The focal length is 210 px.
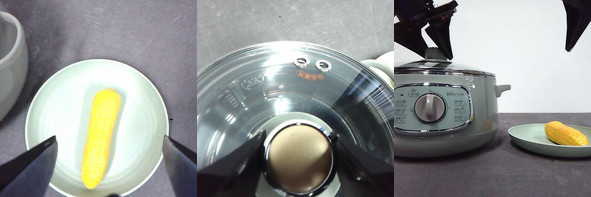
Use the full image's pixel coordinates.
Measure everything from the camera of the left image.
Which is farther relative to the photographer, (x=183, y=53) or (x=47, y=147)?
(x=183, y=53)

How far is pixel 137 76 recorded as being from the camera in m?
0.315

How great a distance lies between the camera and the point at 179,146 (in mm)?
112

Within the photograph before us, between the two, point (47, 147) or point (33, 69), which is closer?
point (47, 147)

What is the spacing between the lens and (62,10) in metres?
0.387

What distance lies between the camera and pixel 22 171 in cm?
8.8

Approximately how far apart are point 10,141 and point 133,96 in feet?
0.651

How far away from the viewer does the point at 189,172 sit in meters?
0.095

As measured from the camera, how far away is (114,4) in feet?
1.261

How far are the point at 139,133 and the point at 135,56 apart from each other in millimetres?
131

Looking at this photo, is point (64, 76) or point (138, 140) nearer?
point (138, 140)

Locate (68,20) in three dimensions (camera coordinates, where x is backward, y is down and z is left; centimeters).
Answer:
(-38.0, -14.1, 5.3)

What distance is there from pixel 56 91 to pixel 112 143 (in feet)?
0.385

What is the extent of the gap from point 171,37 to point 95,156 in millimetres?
239

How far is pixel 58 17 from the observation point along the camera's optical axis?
15.08 inches

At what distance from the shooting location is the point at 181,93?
32.5 cm

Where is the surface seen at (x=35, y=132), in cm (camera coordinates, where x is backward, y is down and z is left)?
(-30.8, 5.0, 9.1)
